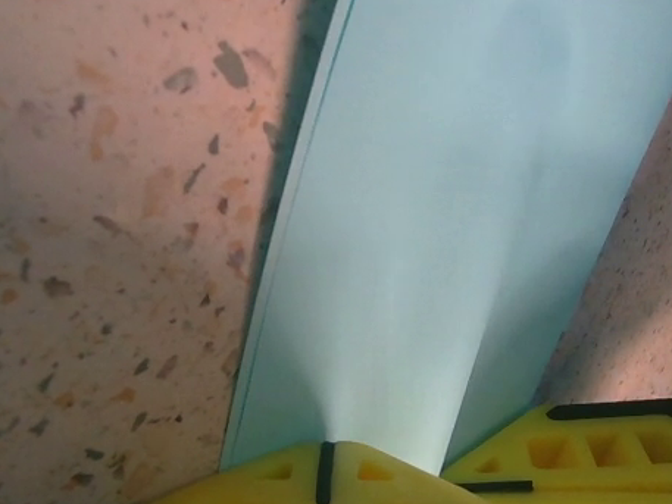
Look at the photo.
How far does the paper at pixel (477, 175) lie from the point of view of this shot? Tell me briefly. 9 cm.
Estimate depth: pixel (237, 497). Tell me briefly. Roughly 7 cm from the viewpoint.
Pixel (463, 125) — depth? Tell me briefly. 9 cm from the camera.
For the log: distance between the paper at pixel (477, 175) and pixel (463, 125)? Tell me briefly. roughly 1 cm
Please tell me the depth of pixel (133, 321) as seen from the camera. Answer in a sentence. It's 6 cm away.
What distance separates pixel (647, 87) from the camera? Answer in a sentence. I'd say 13 cm.
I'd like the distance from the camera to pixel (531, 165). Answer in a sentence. It's 10 cm away.
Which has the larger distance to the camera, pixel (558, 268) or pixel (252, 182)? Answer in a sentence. Pixel (558, 268) is further away.
